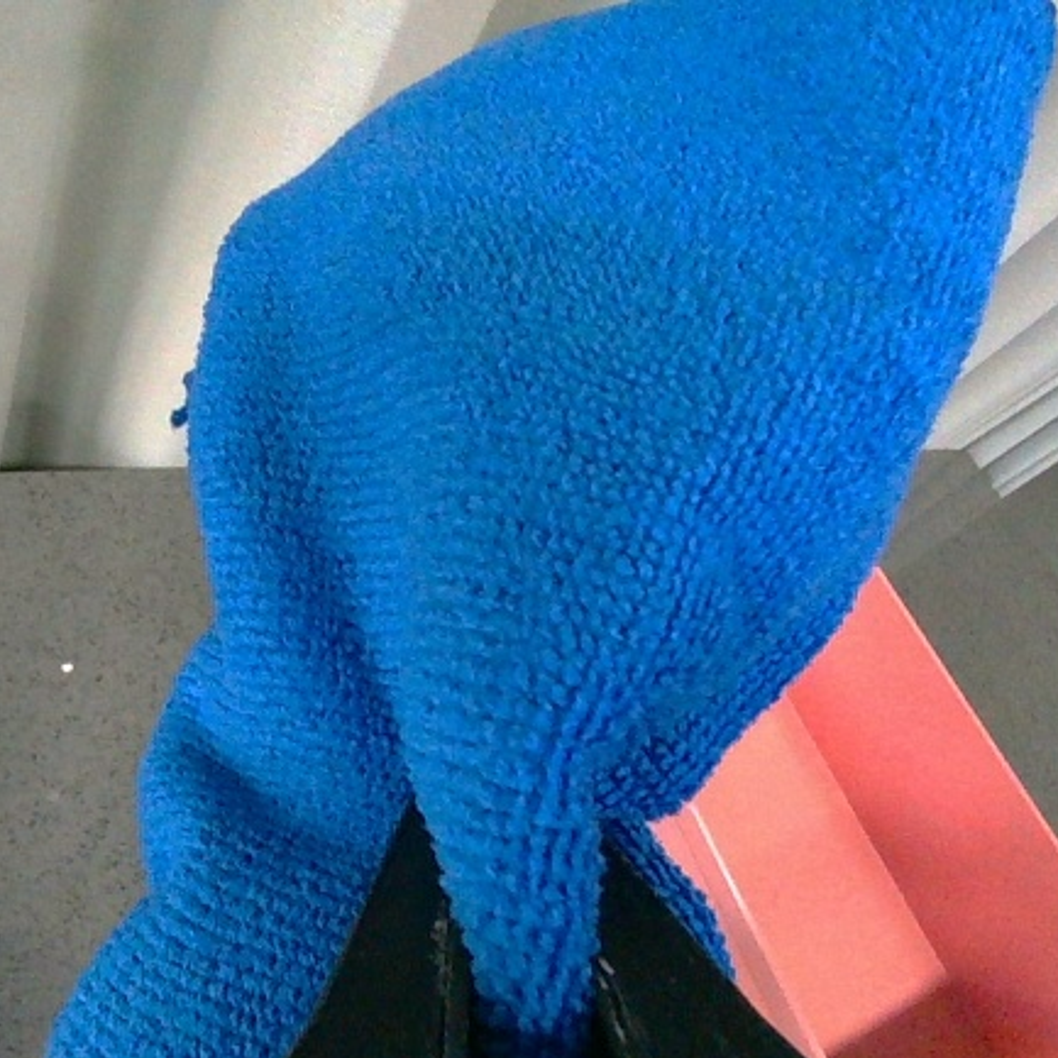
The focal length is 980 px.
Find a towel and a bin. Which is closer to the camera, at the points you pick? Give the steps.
Towel: at (609, 489), depth ≈ 8.6 cm
Bin: at (922, 902), depth ≈ 58.0 cm
Compare the depths: 8.6 < 58.0
Answer: towel
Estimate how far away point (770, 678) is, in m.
0.096
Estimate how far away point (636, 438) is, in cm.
9.0
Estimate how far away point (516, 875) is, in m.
0.076
